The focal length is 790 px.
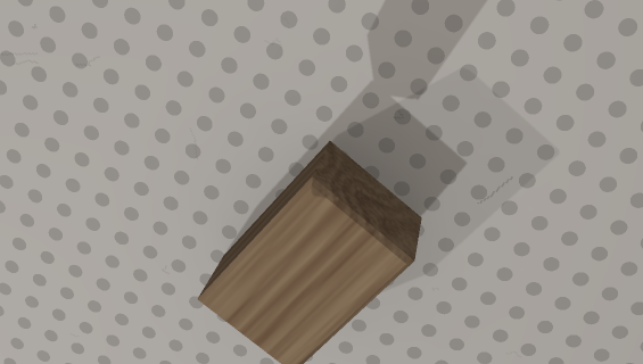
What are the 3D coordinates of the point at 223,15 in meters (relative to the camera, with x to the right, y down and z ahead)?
(-0.023, -0.039, 0.185)

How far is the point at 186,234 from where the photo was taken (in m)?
0.21

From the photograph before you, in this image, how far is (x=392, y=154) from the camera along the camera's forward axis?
19.2cm

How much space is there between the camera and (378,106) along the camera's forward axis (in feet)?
0.61

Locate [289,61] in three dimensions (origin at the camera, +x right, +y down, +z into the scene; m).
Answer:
(-0.007, -0.028, 0.187)

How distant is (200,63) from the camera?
0.629 feet

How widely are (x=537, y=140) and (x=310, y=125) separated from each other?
0.05 meters

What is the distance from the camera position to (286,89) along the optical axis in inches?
7.49

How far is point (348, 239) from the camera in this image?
17.7 centimetres

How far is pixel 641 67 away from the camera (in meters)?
0.17

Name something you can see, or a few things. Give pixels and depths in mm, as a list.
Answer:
- block [313,258]: 180 mm

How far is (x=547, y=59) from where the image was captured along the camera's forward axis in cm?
17.5

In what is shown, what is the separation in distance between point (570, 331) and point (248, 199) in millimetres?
90
